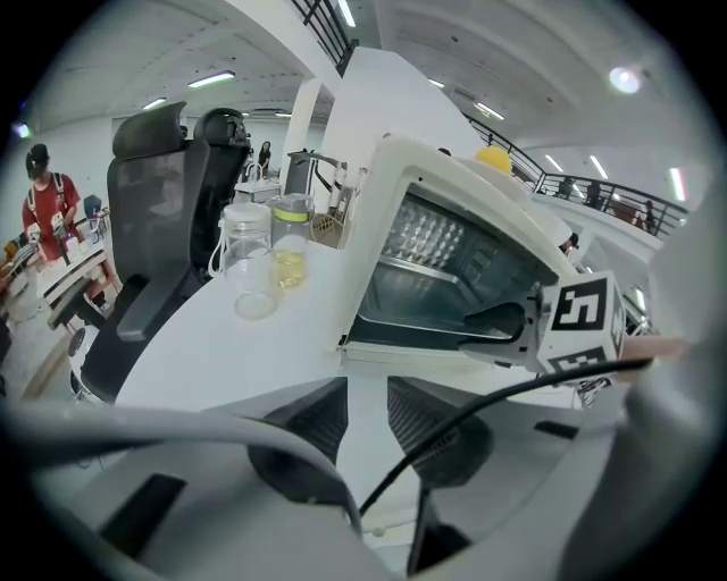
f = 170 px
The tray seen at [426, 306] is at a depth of 12.1 inches.
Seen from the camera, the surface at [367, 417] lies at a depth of 7.2 inches.
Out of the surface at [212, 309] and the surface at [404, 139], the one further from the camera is the surface at [212, 309].
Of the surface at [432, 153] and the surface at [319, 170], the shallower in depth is the surface at [432, 153].
